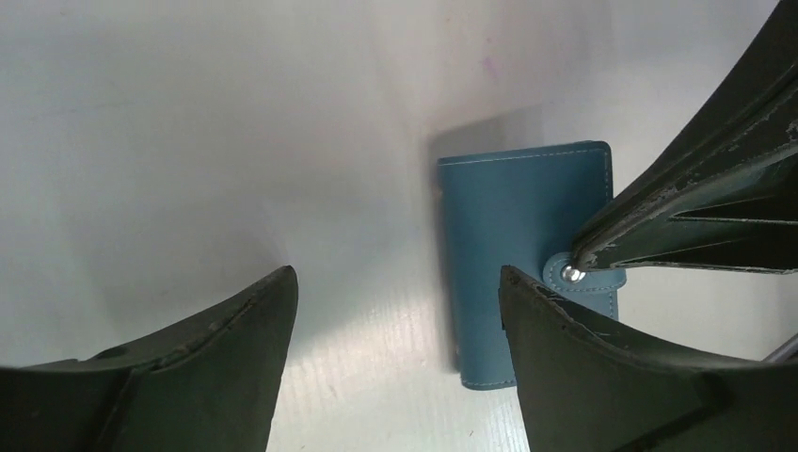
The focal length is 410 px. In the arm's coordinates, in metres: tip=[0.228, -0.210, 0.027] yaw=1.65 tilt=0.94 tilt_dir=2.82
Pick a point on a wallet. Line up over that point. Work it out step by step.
Wallet: pixel (524, 195)
Spot straight below the gripper: (372, 268)
Error right in the image ≈ 0.058 m
Error up in the image ≈ 0.030 m
Image right, in the arm's axes = (cos(yaw), sin(yaw)) = (cos(1.65), sin(1.65)) = (-0.079, 0.997)
Image up, in the arm's axes = (-sin(yaw), cos(yaw)) = (-0.997, -0.079)
Move = error right × image right + error up × image up = 0.058 × (-0.079, 0.997) + 0.030 × (-0.997, -0.079) = (-0.034, 0.055) m
New position = tip + move = (0.228, -0.210) + (-0.034, 0.055) = (0.194, -0.155) m
Length of the move = √((-0.034)² + 0.055²) = 0.065 m
Lined up before the move (within 0.02 m)? 0.065 ≥ 0.02, so no
